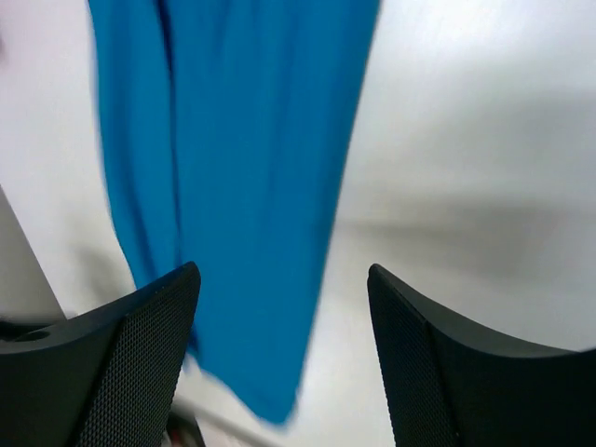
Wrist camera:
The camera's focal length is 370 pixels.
> How far is the surface at (x=472, y=182) from where the picture was taken? No need to be exact.
About 18 centimetres.
> delta depth the surface at (x=358, y=289) vs the surface at (x=537, y=333)? No need to be exact.
6 centimetres, approximately.
> what depth is the surface at (x=531, y=209) at
No need to be exact.
18 centimetres or so.
> Which has the larger distance to the camera, the surface at (x=559, y=48) or the surface at (x=14, y=255)?
The farther one is the surface at (x=14, y=255).
> From the surface at (x=557, y=199), how far is the surface at (x=537, y=333)? No need to be exact.
Straight line: 8 centimetres.
> How much distance separates the camera from the surface at (x=557, y=199)? No need to be exact.
17 centimetres from the camera.
